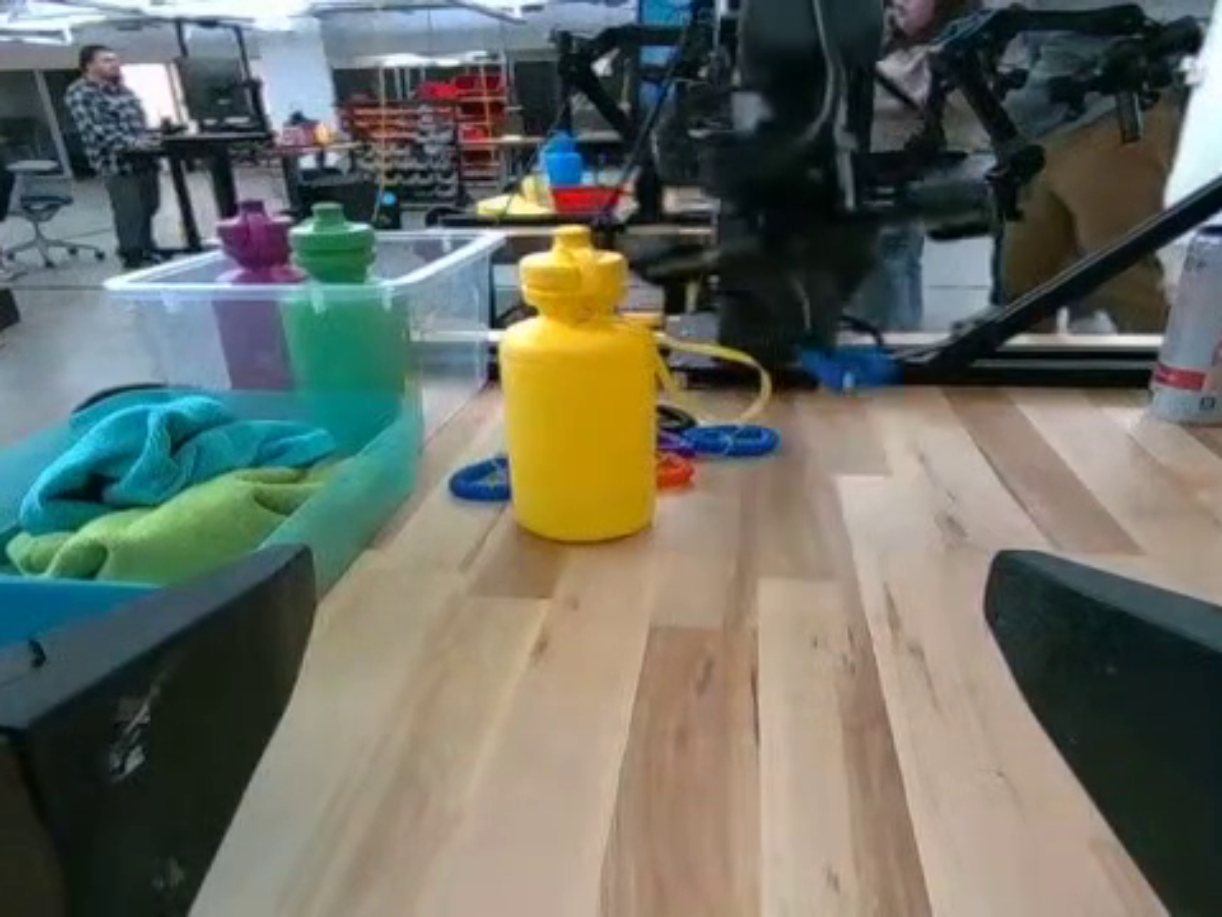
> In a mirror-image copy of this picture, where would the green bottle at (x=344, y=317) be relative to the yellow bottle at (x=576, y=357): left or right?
right
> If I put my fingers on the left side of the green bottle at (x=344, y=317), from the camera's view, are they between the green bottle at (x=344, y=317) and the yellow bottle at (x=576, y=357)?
no
